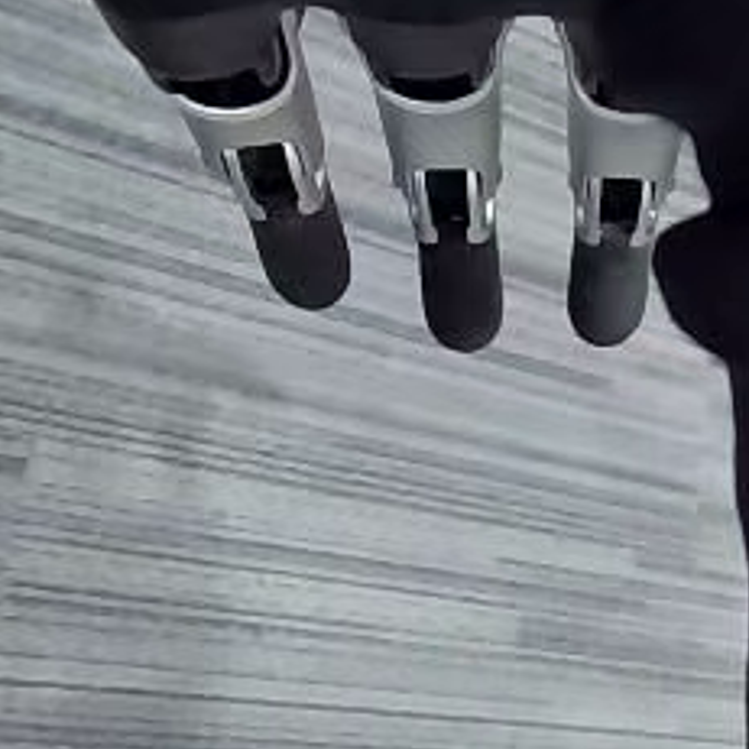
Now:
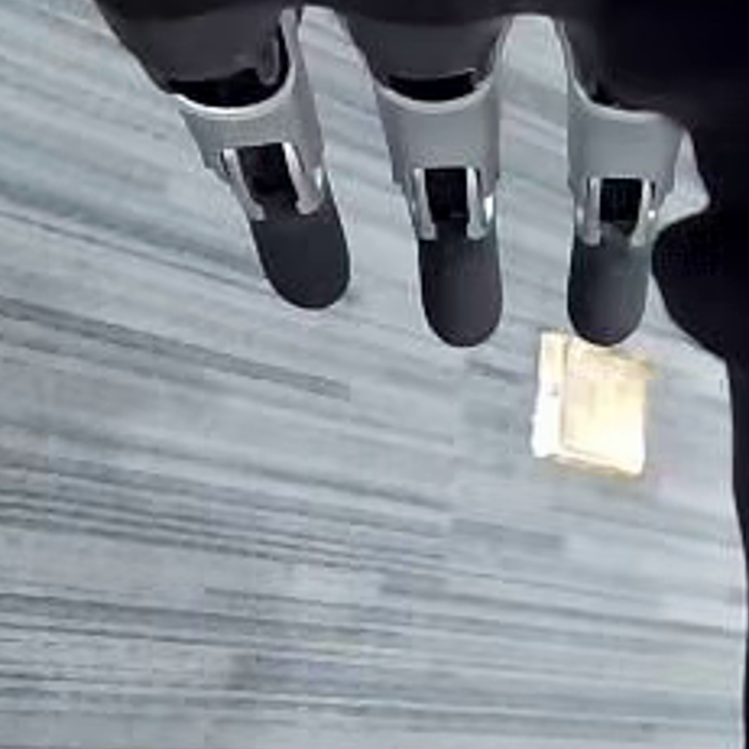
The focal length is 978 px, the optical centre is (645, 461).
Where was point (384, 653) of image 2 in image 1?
[637, 619]
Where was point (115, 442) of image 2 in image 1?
[425, 430]
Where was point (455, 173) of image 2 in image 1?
on the gripper
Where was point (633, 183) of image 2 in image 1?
on the gripper
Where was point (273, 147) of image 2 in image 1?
on the gripper
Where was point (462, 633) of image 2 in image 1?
[701, 605]
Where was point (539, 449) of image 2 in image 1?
out of view
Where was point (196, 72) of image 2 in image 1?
on the gripper
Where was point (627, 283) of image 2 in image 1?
on the gripper
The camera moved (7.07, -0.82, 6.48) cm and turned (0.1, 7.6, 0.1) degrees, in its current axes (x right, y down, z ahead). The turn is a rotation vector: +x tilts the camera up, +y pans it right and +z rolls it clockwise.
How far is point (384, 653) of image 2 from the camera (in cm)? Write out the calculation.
Same point in image 1: (637, 619)
Lens distortion: small
Corrected for the turn = (637, 619) rotated by (-0.1, -7.6, -0.1) degrees = (507, 622)
Disparity in x = 507 - 384 = 123 px
Pixels from centre = 507 - 645 = -138 px
Depth = (focal length · move right - pixels from centre · move ahead) / disparity = (978 · 7.07 - (-138) · 6.48) / 123 = (6914.46 - (-894.24)) / 123 = 7808.7 / 123 = 63.5 cm
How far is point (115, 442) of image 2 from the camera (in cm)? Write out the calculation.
Same point in image 1: (425, 430)
Lens distortion: small
Corrected for the turn = (425, 430) rotated by (-0.1, -7.6, -0.1) degrees = (284, 431)
Disparity in x = 284 - 115 = 169 px
Pixels from centre = 284 - 645 = -361 px
Depth = (focal length · move right - pixels from centre · move ahead) / disparity = (978 · 7.07 - (-361) · 6.48) / 169 = (6914.46 - (-2339.28)) / 169 = 9253.74 / 169 = 54.8 cm
